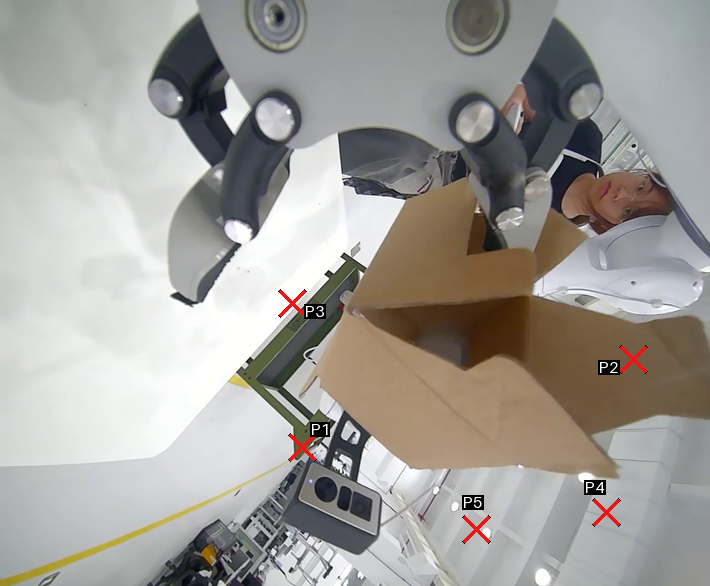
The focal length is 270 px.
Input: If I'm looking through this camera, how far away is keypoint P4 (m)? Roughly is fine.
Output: 3.3 m, roughly.
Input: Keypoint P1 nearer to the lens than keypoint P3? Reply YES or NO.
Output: NO
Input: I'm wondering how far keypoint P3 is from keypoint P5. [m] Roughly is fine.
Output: About 6.5 m apart.
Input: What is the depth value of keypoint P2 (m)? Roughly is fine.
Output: 0.1 m, roughly.
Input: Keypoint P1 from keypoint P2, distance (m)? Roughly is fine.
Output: 1.0 m
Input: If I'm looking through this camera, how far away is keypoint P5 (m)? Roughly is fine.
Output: Around 4.9 m.
